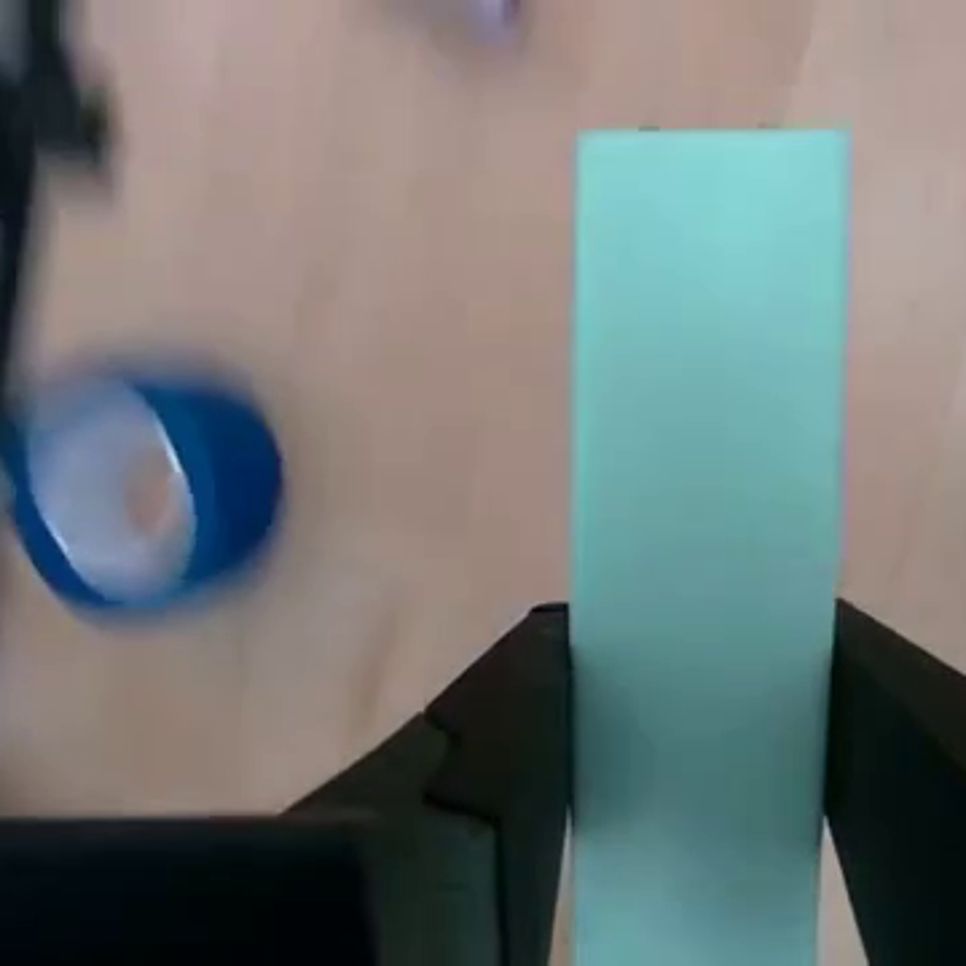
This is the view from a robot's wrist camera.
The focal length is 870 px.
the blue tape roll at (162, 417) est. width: 2.6 inches.
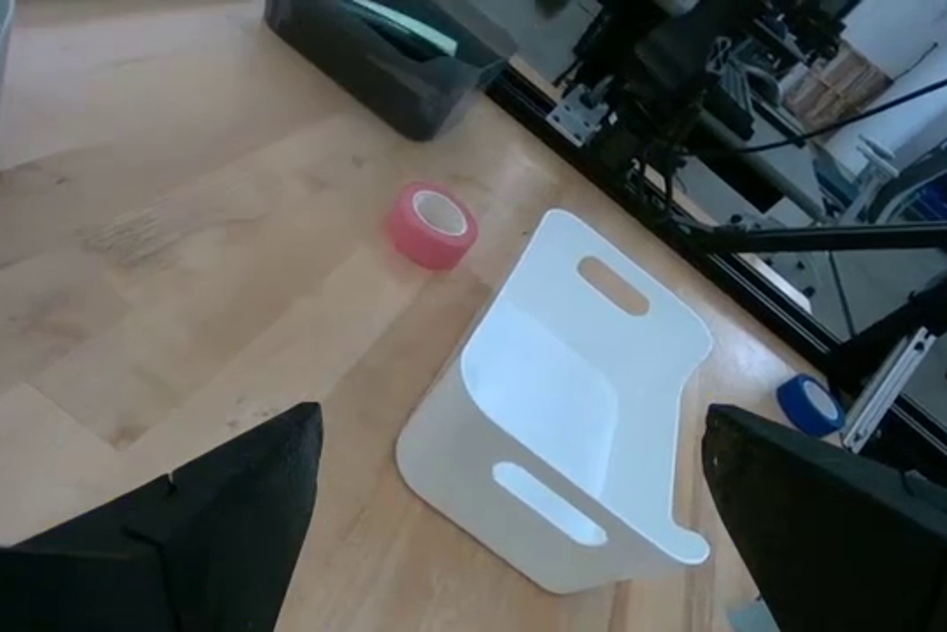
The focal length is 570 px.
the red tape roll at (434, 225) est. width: 2.2 inches.
